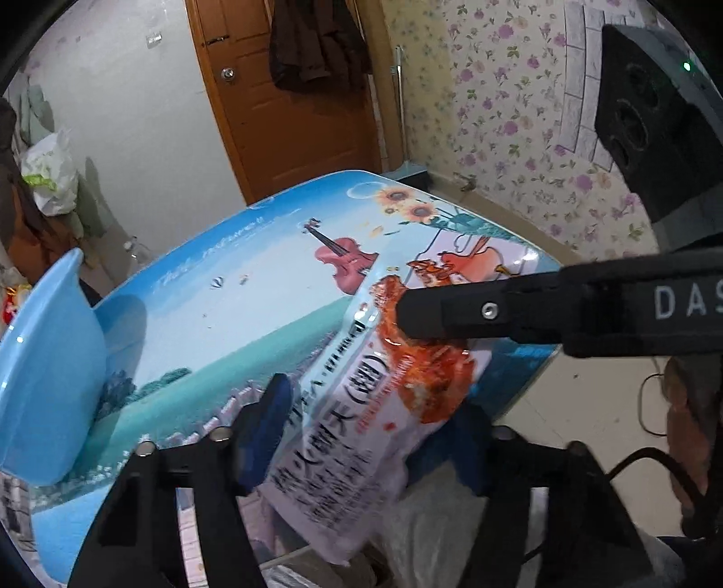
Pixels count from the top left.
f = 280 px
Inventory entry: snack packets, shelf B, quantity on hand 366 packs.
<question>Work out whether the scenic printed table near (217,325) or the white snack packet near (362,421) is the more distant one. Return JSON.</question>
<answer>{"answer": "scenic printed table"}</answer>
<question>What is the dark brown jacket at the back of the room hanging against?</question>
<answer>A brown door</answer>
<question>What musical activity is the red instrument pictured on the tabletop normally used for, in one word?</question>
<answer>Playing</answer>
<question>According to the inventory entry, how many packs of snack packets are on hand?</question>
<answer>366 packs</answer>
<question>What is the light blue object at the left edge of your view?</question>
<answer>A plastic basin or bowl</answer>
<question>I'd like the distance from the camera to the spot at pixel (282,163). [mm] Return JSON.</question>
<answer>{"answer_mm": 1391}</answer>
